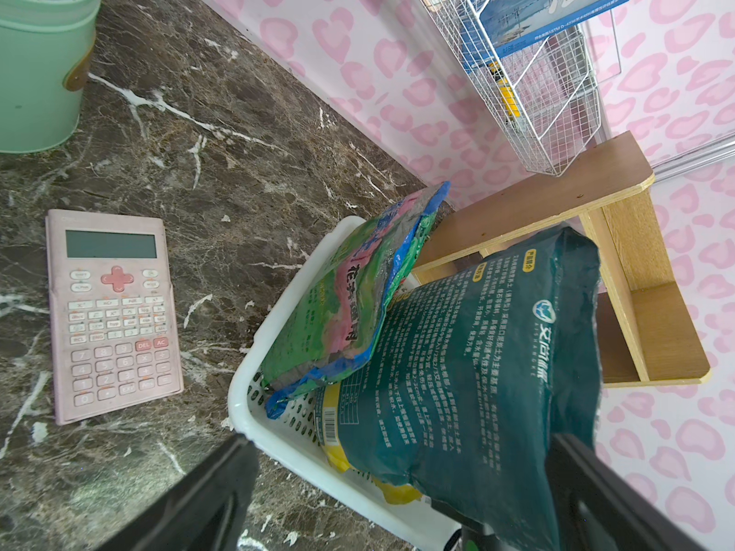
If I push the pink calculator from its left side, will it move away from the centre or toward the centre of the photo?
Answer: toward the centre
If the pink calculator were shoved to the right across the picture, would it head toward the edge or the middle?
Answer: the middle
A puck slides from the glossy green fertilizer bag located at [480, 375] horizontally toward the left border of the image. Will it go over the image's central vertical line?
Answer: yes
